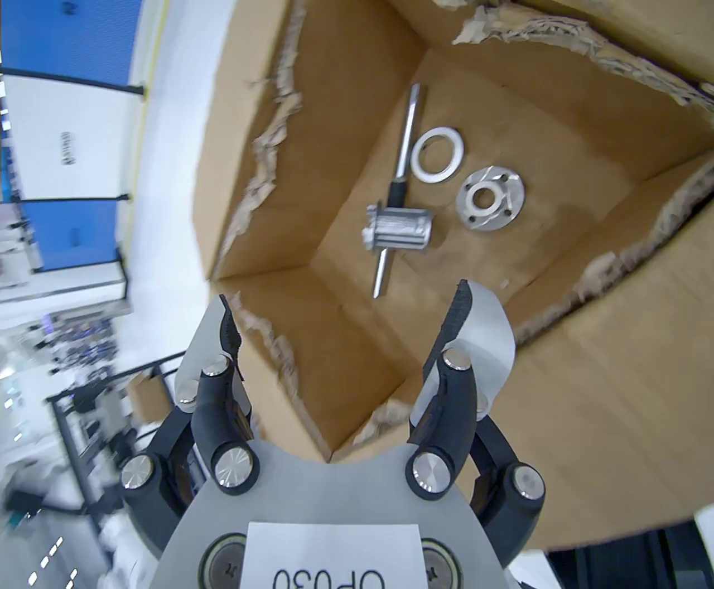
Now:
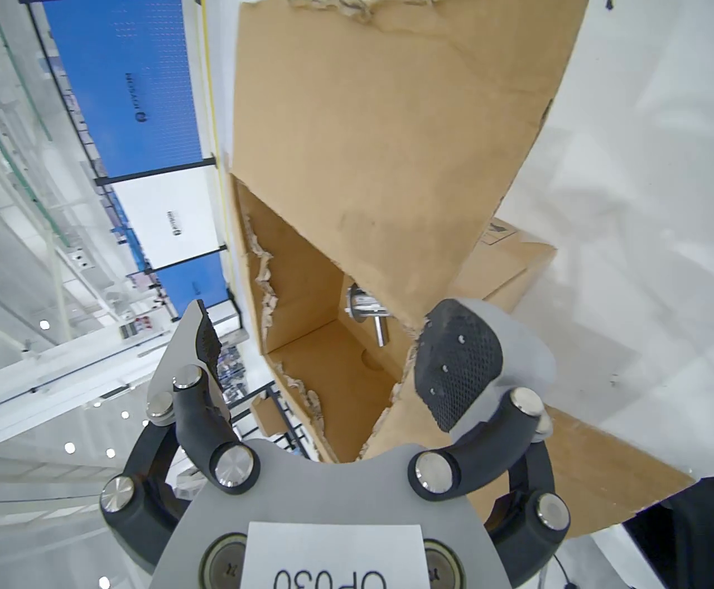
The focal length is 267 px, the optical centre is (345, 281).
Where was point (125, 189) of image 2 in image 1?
[20, 88]
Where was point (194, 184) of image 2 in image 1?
[110, 110]
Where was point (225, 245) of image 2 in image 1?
[127, 195]
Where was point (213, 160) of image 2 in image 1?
[141, 91]
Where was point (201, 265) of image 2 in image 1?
[88, 211]
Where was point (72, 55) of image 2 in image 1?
out of view
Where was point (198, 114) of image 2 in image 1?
[141, 32]
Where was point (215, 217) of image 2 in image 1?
[124, 157]
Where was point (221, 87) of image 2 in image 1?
[180, 11]
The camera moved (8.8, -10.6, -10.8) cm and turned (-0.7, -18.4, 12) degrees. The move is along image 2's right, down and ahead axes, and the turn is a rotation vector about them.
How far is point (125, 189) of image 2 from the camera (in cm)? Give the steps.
Match in image 1: (20, 88)
Lens distortion: too large to triangulate
Depth by eye ≈ 258.9 cm
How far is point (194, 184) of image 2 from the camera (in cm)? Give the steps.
Match in image 1: (110, 110)
Lens distortion: too large to triangulate
Depth by eye ≈ 298.8 cm
